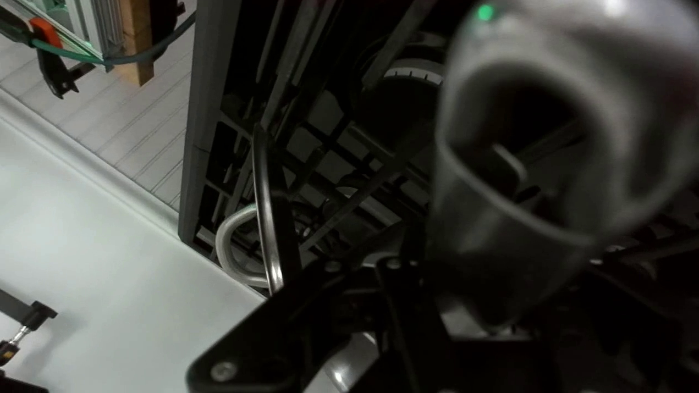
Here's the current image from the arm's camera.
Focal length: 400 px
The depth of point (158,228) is 84 cm.
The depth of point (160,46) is 52 cm.
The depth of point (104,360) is 72 cm.
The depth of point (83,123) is 85 cm.
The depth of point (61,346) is 70 cm.
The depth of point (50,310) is 66 cm.
